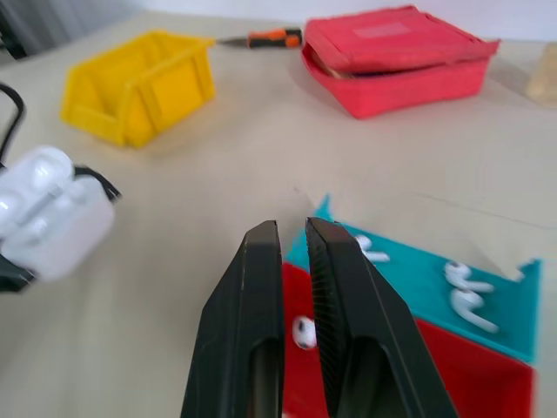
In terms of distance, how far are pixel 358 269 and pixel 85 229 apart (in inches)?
5.84

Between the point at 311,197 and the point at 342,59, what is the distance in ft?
0.626

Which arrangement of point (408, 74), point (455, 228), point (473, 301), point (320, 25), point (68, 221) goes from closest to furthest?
point (68, 221)
point (473, 301)
point (455, 228)
point (408, 74)
point (320, 25)

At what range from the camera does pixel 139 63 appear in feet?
1.598

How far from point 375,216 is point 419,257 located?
0.184ft

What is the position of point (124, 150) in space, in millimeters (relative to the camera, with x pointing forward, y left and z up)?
(414, 180, 69)

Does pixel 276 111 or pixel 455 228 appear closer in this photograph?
pixel 455 228

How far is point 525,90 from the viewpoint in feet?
1.347

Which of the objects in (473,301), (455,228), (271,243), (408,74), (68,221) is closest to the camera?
(271,243)

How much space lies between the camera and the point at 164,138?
0.425m

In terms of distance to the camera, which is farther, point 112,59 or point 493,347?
point 112,59

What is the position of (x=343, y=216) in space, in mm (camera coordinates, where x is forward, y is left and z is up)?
(306, -60, -7)

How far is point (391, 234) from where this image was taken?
286mm

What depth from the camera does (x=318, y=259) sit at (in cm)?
8.0

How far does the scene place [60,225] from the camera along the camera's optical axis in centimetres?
15.8

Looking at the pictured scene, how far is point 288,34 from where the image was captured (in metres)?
0.614

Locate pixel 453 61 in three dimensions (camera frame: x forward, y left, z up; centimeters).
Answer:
(40.1, -20.9, 17.1)

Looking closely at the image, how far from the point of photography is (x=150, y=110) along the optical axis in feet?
1.322

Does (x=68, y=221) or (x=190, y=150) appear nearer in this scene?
(x=68, y=221)

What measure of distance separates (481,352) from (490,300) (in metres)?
0.058

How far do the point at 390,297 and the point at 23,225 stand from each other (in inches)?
6.25

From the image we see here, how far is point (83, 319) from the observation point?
0.858ft

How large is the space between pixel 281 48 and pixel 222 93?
6.81 inches
